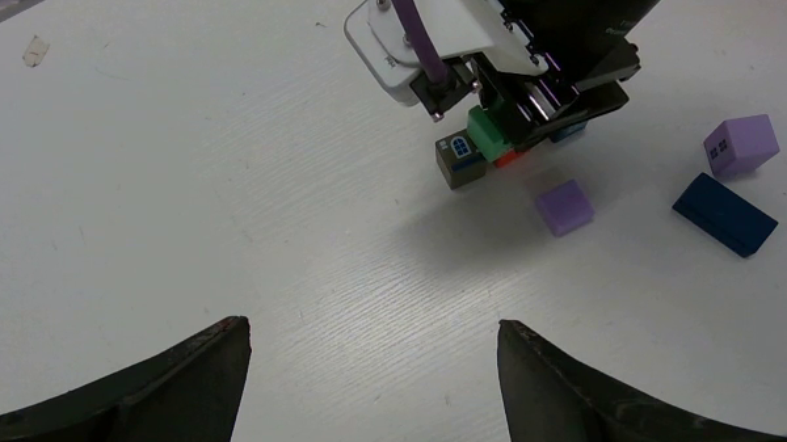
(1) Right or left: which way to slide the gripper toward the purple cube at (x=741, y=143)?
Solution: right
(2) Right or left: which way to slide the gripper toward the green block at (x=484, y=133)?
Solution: right
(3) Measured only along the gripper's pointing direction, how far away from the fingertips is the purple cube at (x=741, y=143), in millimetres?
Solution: 208 mm
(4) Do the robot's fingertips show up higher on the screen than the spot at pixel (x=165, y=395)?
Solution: yes
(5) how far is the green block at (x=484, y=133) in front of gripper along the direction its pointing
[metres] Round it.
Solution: 0.21 m
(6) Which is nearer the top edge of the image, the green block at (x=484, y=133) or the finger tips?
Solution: the green block at (x=484, y=133)
